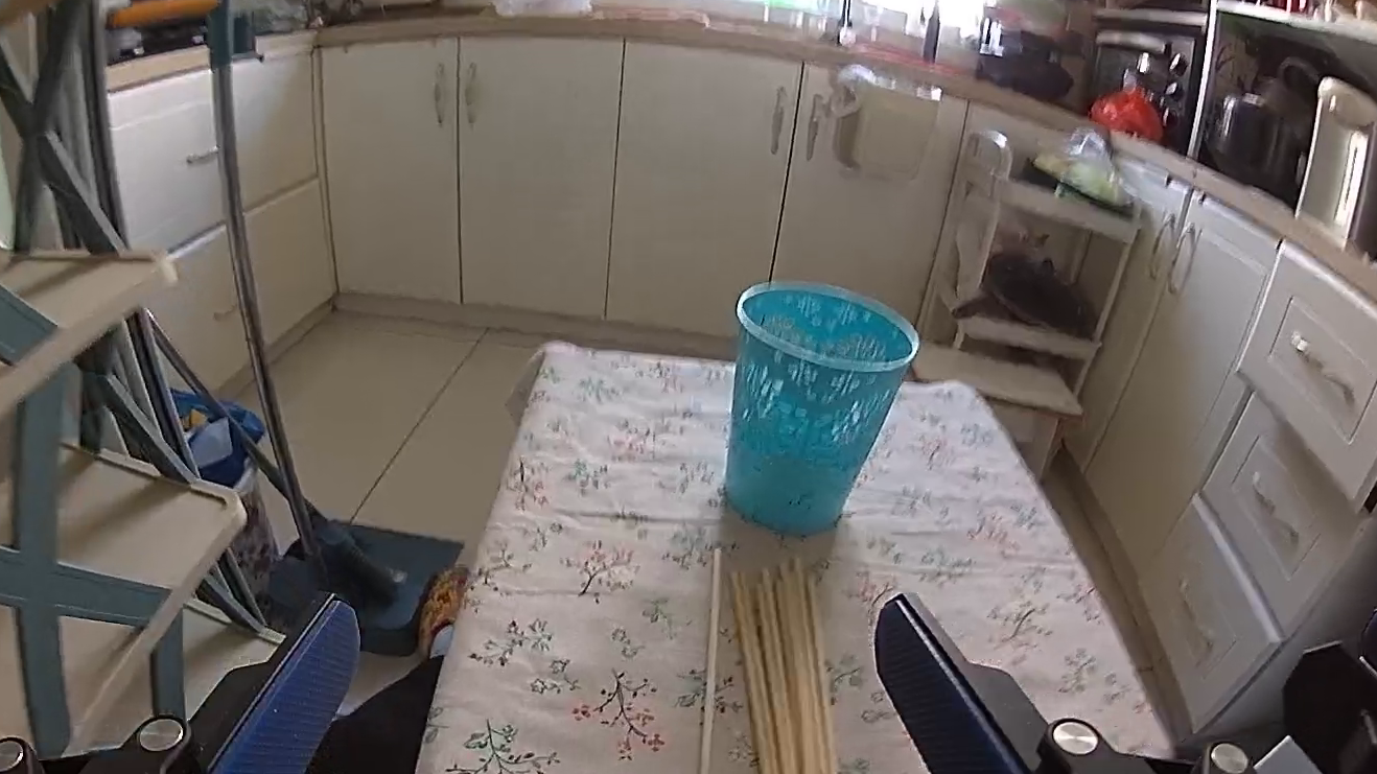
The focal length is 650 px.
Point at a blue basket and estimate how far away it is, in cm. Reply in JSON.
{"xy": [783, 430], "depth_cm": 43.4}
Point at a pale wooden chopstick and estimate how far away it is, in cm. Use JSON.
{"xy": [707, 727], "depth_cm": 33.9}
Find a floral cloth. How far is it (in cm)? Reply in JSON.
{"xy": [562, 732], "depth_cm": 33.1}
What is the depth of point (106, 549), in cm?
30.7
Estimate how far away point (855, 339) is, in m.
0.488
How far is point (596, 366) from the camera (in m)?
0.670
